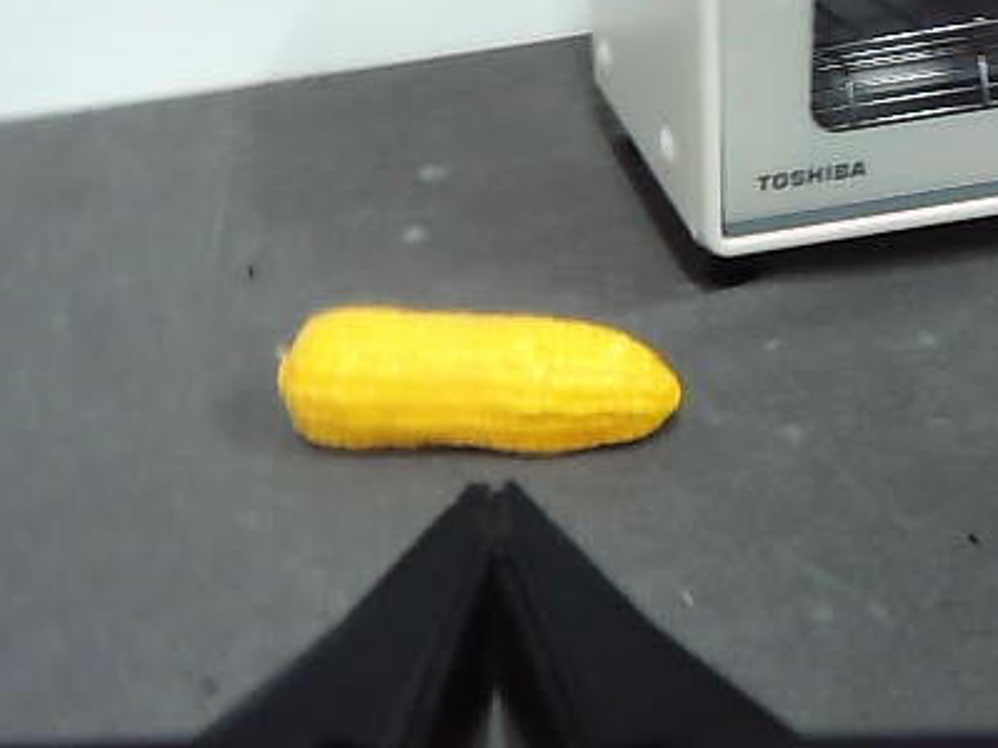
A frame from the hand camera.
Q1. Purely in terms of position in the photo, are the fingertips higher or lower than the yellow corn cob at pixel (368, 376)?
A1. In the photo, the fingertips appear lower than the yellow corn cob at pixel (368, 376).

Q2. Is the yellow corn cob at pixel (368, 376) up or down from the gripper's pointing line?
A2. In the gripper frame, the vertical direction toward the yellow corn cob at pixel (368, 376) is down.

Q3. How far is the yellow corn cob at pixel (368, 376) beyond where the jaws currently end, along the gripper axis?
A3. 234 mm along the approach axis.

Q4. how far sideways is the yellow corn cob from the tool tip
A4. Roughly 41 mm to the left for the yellow corn cob.

